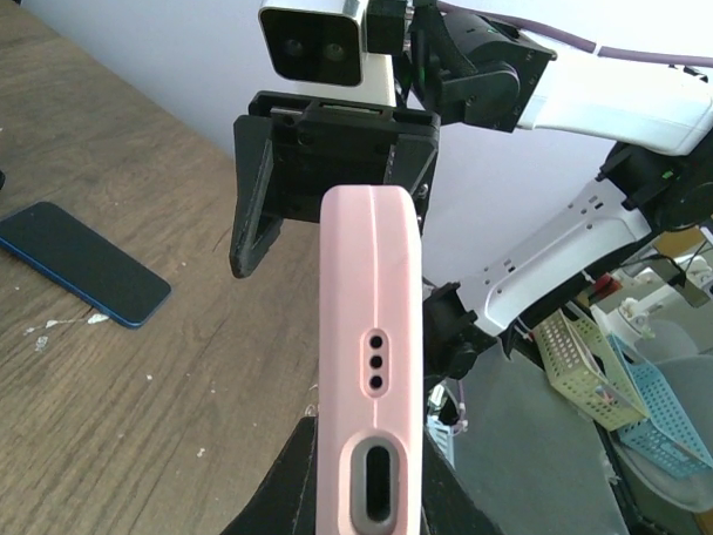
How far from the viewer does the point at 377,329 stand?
0.205ft

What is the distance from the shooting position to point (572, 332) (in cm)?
96.2

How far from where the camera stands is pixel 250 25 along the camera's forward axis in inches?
27.54

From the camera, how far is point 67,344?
0.367 metres

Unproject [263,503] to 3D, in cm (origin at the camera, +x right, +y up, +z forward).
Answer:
(-1.2, -3.1, 6.0)

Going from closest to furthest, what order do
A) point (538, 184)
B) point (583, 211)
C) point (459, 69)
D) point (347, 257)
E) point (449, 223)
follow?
point (347, 257) → point (459, 69) → point (583, 211) → point (538, 184) → point (449, 223)

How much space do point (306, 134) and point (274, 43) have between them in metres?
0.046

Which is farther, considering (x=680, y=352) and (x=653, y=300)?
(x=680, y=352)

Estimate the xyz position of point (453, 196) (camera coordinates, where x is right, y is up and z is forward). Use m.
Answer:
(0.168, 0.123, 0.801)

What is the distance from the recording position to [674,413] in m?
1.078

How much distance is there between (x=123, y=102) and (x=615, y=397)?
3.275ft

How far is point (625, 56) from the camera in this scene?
0.352m

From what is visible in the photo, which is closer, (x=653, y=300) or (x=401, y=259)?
(x=401, y=259)

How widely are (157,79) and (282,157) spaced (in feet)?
2.077

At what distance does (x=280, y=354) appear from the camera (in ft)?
1.665

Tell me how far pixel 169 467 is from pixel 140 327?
133 mm

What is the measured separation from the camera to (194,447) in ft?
1.222

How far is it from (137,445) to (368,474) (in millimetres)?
354

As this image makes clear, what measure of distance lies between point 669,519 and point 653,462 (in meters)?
0.131

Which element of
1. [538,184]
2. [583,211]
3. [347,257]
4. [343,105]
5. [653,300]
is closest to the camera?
[347,257]

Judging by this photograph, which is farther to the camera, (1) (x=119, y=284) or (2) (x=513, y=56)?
(1) (x=119, y=284)

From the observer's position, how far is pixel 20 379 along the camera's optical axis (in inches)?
12.90

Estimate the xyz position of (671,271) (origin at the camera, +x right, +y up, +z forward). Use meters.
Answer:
(0.561, -0.007, 0.809)
